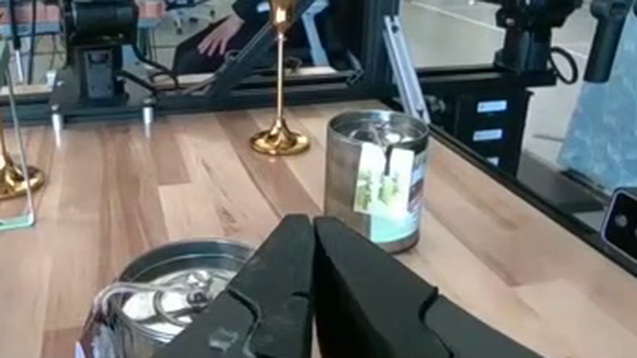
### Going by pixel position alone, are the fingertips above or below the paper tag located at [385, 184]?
below

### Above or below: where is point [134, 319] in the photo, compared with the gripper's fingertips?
below

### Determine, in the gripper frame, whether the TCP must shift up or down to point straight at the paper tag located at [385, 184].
down

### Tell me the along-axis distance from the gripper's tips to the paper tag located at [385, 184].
295 mm

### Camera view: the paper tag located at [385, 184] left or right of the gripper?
right

